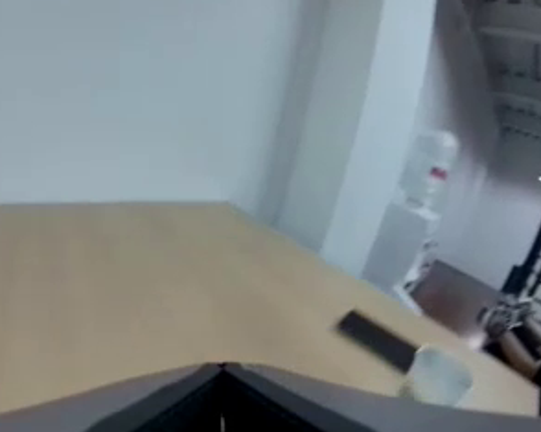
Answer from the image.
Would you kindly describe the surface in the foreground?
It is a flat tabletop with a light tan, wood-like finish.
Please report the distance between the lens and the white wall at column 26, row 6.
Maybe 370 millimeters.
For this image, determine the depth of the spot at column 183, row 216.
The spot at column 183, row 216 sits about 708 millimeters away.
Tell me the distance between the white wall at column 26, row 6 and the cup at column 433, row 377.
I get 951 millimeters.
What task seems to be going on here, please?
Possibly approaching items on a table, though it's unclear.
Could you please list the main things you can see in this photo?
I can see a dark rectangular object, a whitish translucent object that looks like a cup, a table, pale walls and what looks like a water dispenser.
